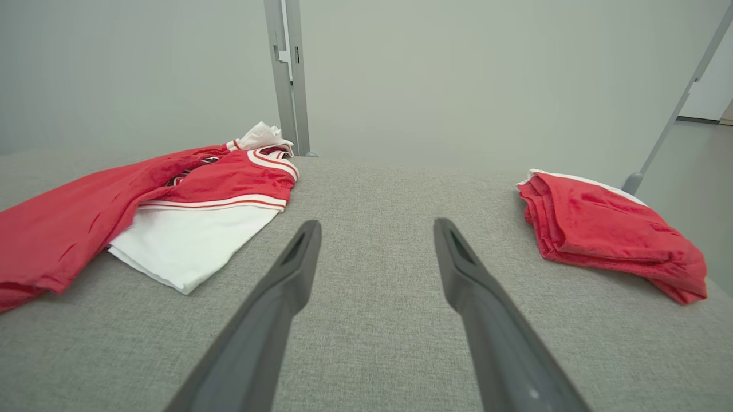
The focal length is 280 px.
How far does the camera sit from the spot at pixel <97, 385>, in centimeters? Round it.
roughly 17 cm
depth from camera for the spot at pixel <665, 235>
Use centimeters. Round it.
roughly 26 cm
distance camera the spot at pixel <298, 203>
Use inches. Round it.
roughly 13 in
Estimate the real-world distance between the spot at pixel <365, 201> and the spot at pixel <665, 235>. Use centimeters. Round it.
roughly 30 cm
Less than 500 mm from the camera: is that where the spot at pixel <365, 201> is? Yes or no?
yes
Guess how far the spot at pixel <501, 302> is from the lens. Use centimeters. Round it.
roughly 7 cm
